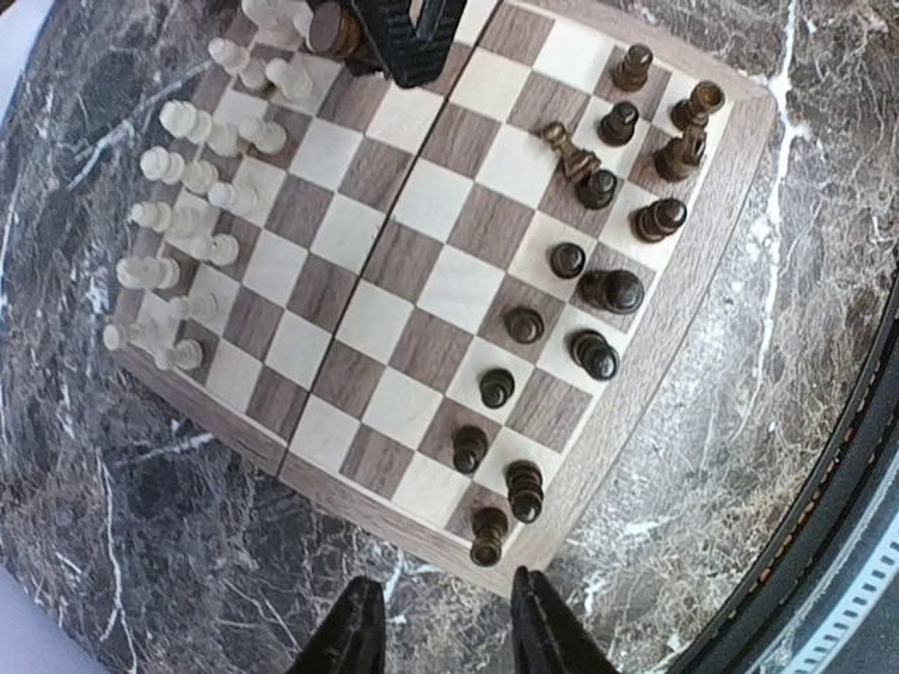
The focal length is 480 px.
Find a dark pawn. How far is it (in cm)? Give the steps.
Position in the image: (523, 473)
Opposite edges: (508, 493), (542, 490)
Size in the image = √((542 − 508)² + (493 − 490)²) = 34 px
Actual size ≈ 1.4 cm
Distance from the camera = focal length × actual size ÷ size in the image = 480 × 1.4 ÷ 34 = 19.8 cm
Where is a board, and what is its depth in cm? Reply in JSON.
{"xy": [413, 209], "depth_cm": 21.1}
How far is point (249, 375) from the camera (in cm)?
23.5
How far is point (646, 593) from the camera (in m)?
0.232
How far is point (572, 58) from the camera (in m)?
0.190
